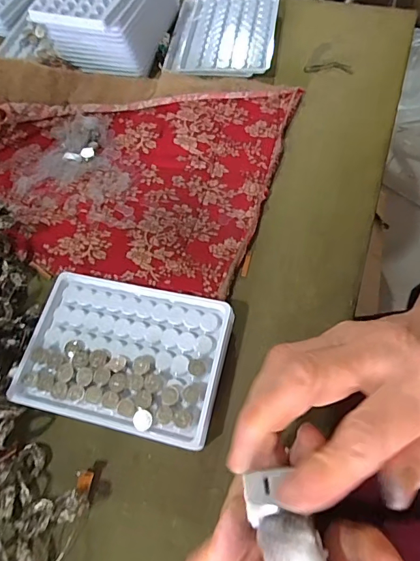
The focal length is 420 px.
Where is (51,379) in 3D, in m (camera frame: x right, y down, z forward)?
(-0.103, 0.064, 0.271)

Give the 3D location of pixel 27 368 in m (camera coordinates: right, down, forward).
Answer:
(-0.121, 0.058, 0.277)

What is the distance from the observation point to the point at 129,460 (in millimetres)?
270

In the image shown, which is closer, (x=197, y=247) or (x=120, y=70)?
(x=197, y=247)

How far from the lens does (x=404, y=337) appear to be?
189 mm

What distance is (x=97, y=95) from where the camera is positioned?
1.318 feet

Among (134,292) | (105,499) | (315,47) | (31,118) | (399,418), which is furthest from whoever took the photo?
(315,47)

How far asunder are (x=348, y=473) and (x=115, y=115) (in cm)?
35.2

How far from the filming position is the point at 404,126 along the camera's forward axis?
4.133 feet

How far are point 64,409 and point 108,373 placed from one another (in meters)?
0.04

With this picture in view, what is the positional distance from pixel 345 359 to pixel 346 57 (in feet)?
1.18

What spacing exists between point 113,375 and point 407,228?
1.08m

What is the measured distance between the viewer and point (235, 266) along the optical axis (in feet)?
1.03

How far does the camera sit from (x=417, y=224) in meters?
1.15

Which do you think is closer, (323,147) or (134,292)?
(134,292)

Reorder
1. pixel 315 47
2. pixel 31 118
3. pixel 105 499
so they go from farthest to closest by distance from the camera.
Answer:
pixel 315 47 > pixel 31 118 > pixel 105 499

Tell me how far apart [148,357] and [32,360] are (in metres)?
0.08

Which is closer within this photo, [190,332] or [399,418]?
[399,418]

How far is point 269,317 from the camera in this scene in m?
0.31

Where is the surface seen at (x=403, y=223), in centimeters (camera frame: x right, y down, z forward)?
(53.2, -15.7, 115.1)

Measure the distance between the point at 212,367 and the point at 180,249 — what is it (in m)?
0.10

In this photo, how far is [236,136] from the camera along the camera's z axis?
0.36 metres

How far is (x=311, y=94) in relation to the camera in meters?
0.40
